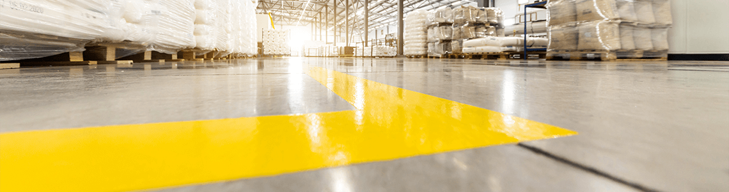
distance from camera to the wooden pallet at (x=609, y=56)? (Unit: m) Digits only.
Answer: 4.325
